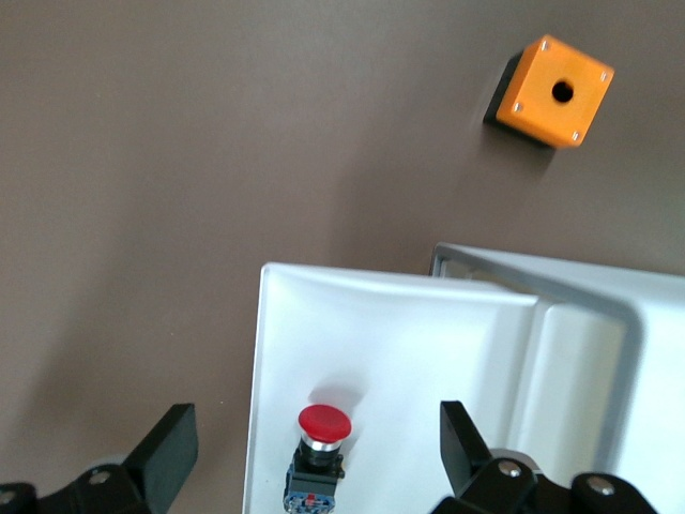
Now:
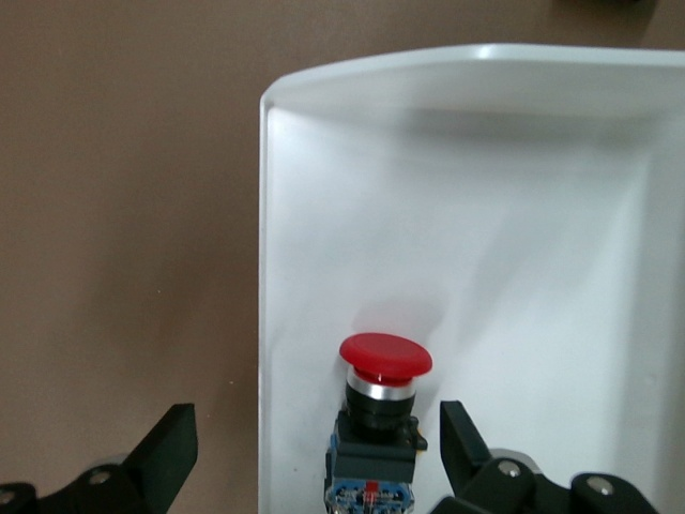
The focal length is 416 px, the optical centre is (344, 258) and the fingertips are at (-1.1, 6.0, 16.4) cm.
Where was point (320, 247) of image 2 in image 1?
[292, 354]
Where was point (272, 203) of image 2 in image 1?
[265, 327]
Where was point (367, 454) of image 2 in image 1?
[309, 479]
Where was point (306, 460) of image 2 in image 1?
[274, 476]
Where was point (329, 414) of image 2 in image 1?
[289, 449]
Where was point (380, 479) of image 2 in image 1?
[316, 493]
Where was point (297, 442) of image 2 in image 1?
[269, 465]
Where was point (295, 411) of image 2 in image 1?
[270, 446]
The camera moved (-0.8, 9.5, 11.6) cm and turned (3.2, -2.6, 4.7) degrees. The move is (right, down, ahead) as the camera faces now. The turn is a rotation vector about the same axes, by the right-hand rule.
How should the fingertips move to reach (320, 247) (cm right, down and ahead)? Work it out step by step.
Same point in image 1: (292, 354)
Lens distortion: small
Without the rotation = (292, 354) rotated by (-3.2, 2.6, -4.7) degrees = (320, 382)
Parallax in y = 382 − 247 = 135 px
Pixels from centre = 382 − 258 = 124 px
Depth = (focal length × move down − pixels from centre × move ahead) ÷ parallax = (416 × 9.5 − 124 × 11.6) ÷ 135 = (3952 − 1438.4) ÷ 135 = 2513.6 ÷ 135 = 18.6 cm
Right of the camera = (x − centre x) × depth ÷ focal length = (320 − 344) × 18.6 ÷ 416 = -1.1 cm
Down from the camera = (y − centre y) × depth ÷ focal length = (247 − 258) × 18.6 ÷ 416 = -0.5 cm
Offset = (right, down, depth) − fingertips = (-1.1, -0.5, 18.6) − (-1.1, 6.0, 16.4) = (0.0, -6.5, 2.2) cm
Is that point where the fingertips would close? no
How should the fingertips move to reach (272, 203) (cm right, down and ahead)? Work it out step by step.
Same point in image 1: (265, 327)
Lens distortion: small
Without the rotation = (265, 327) rotated by (-3.2, 2.6, -4.7) degrees = (290, 356)
Parallax in y = 356 − 203 = 153 px
Pixels from centre = 356 − 258 = 98 px
Depth = (focal length × move down − pixels from centre × move ahead) ÷ parallax = (416 × 9.5 − 98 × 11.6) ÷ 153 = (3952 − 1136.8) ÷ 153 = 2815.2 ÷ 153 = 18.4 cm
Right of the camera = (x − centre x) × depth ÷ focal length = (272 − 344) × 18.4 ÷ 416 = -3.2 cm
Down from the camera = (y − centre y) × depth ÷ focal length = (203 − 258) × 18.4 ÷ 416 = -2.4 cm
Offset = (right, down, depth) − fingertips = (-3.2, -2.4, 18.4) − (-1.1, 6.0, 16.4) = (-2.1, -8.4, 2.0) cm
Is that point where the fingertips would close? no
